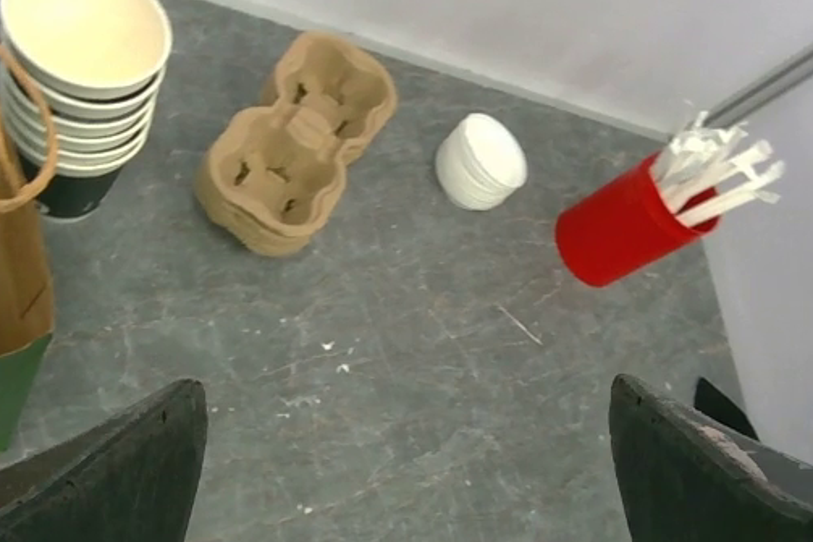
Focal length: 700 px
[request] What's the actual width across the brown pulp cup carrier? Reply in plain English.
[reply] roughly 9.6 centimeters
